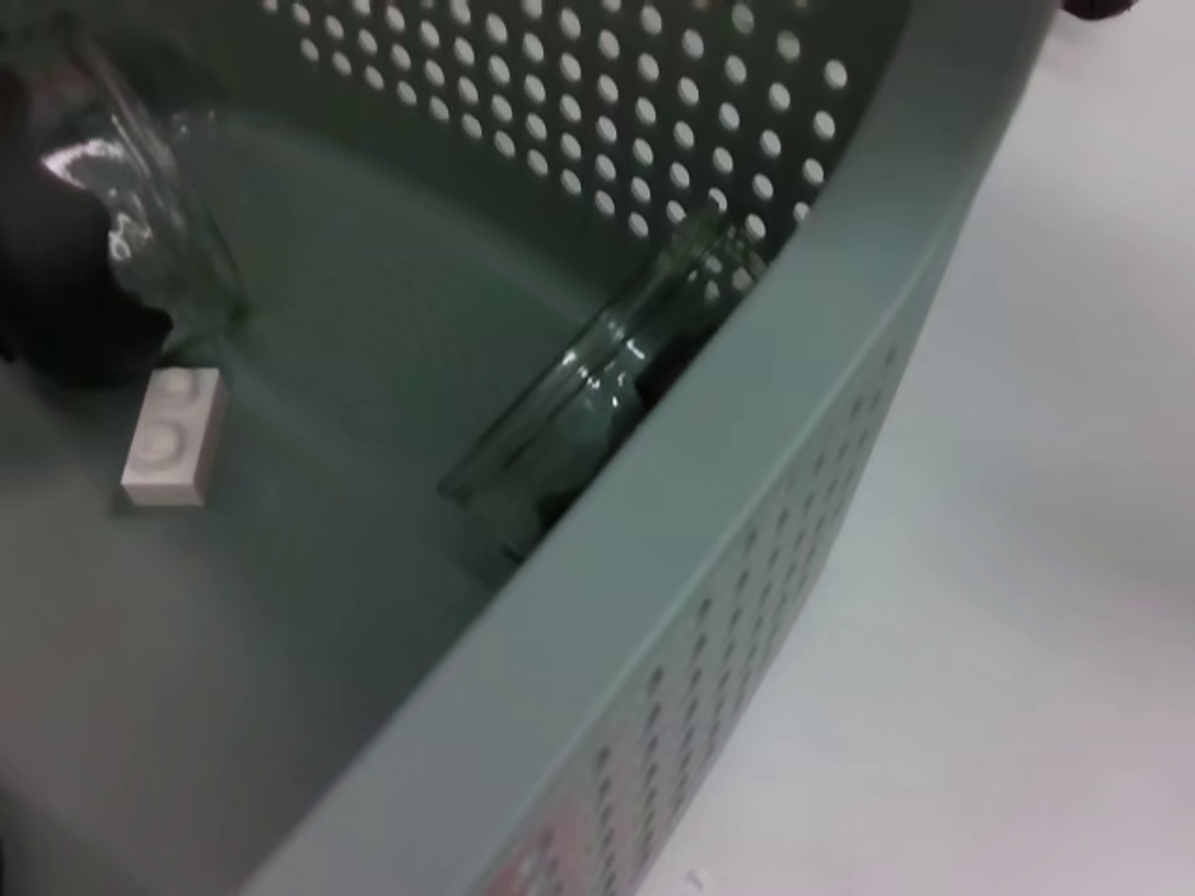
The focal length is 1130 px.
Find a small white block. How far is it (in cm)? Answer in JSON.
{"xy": [172, 456], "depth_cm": 25.6}
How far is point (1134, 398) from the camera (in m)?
0.270
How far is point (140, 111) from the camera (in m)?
0.233
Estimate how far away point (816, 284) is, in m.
0.086
